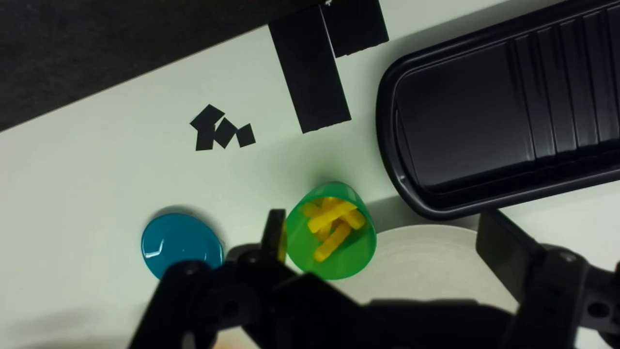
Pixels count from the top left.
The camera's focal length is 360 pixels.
Check if pixel x=189, y=40 is closer to camera than the black dish @ x=460, y=126. (Y/N)
Answer:
N
Please tell me the depth of the pale plate @ x=426, y=262 as seen from the camera. Round it.
Answer:
37 cm
What distance is the cup @ x=338, y=266 from the camera at? Round it.
Answer:
31 cm
Between pixel x=359, y=293 and pixel x=338, y=61, what's closest to the camera?
Answer:
pixel x=338, y=61
quick q: pixel x=143, y=134 farther from cam than pixel x=533, y=50? (Y/N)
Answer:
Y
What's the spatial distance between the black dish @ x=460, y=126 and the cup @ x=338, y=266? Round it.
Answer:
17 cm
What is the distance between the camera and pixel x=605, y=59? Round it.
Answer:
29 cm
In this picture, how far from the camera is pixel x=340, y=204? Round it.
Answer:
32 cm
